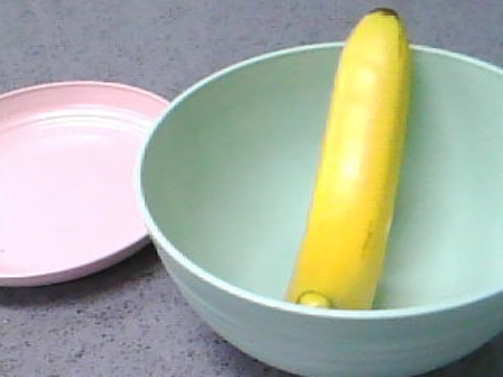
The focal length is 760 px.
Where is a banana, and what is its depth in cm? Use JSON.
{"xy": [343, 248], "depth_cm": 34.9}
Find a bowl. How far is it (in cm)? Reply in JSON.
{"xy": [495, 193], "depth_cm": 38.6}
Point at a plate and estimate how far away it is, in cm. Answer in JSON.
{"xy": [14, 195], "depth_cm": 50.1}
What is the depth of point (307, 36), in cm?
61.6
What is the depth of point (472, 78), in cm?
38.6
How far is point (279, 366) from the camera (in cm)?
33.1
